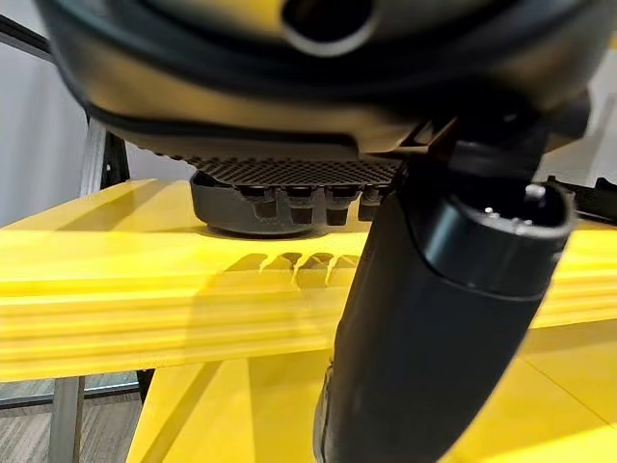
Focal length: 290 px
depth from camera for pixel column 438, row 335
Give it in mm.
64 millimeters

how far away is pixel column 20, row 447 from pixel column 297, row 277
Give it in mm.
1023 millimeters

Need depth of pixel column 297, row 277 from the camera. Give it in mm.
175 millimeters

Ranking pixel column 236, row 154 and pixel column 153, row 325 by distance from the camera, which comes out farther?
pixel column 153, row 325

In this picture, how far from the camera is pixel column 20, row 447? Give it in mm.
709 millimeters

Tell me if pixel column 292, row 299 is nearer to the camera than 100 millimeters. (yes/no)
no

